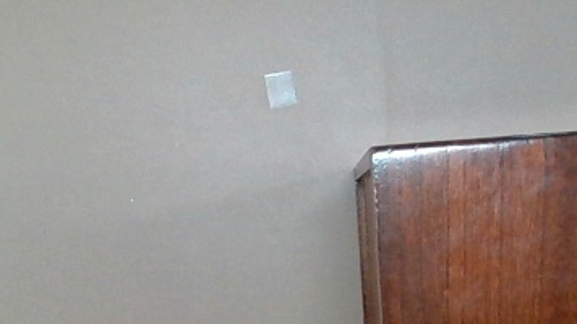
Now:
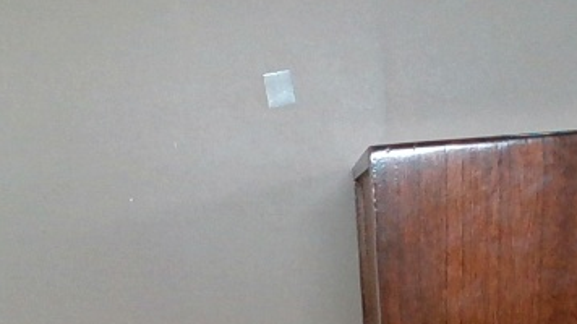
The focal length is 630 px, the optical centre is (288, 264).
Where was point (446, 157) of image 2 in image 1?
[448, 158]
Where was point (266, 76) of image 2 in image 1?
[267, 77]
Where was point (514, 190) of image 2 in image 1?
[516, 191]
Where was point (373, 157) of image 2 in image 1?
[375, 158]
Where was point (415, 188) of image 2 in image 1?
[417, 189]
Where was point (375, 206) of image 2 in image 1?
[376, 207]
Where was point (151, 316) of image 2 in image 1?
[152, 317]
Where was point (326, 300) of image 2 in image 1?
[327, 301]
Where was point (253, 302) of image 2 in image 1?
[254, 302]
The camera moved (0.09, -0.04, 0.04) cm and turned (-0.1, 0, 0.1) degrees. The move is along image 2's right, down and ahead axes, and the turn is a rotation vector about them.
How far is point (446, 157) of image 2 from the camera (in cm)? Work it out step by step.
In image 1: (448, 158)
Lens distortion: small
With the camera's turn undone = (448, 158) rotated by (0.1, 0, -0.1) degrees = (448, 157)
Shift in x = 448 - 446 = 2 px, too small to triangulate
Estimated depth ≈ 34.9 cm
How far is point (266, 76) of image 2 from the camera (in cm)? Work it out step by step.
In image 1: (267, 77)
Lens distortion: small
With the camera's turn undone = (267, 77) rotated by (0.1, 0, -0.1) degrees = (267, 76)
Shift in x = 267 - 266 = 1 px, too small to triangulate
Estimated depth ≈ 55.2 cm
